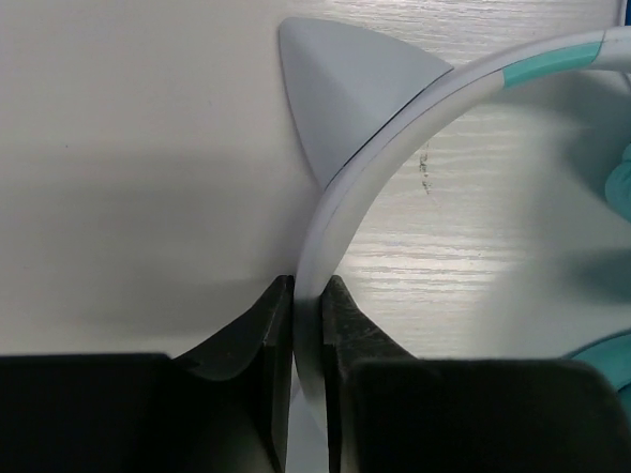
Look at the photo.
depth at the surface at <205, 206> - 138 mm.
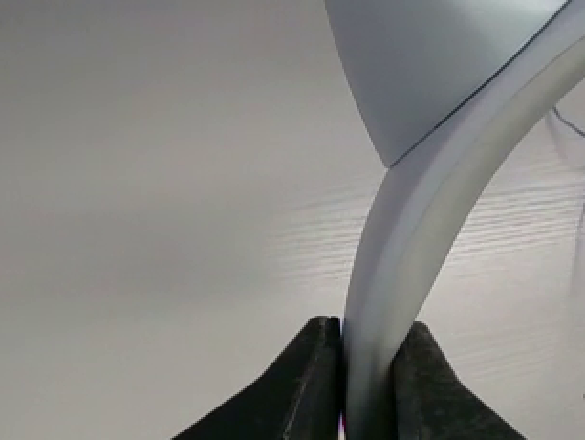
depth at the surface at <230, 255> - 525 mm.
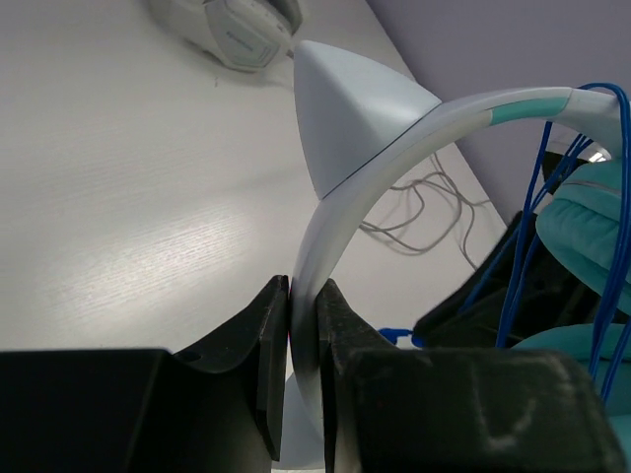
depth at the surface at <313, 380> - 130 mm.
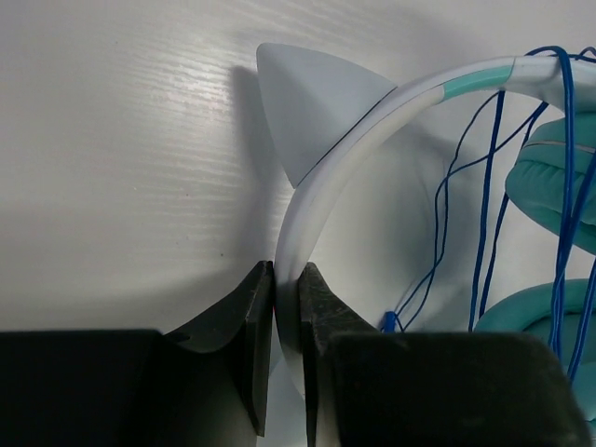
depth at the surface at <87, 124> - 121 mm.
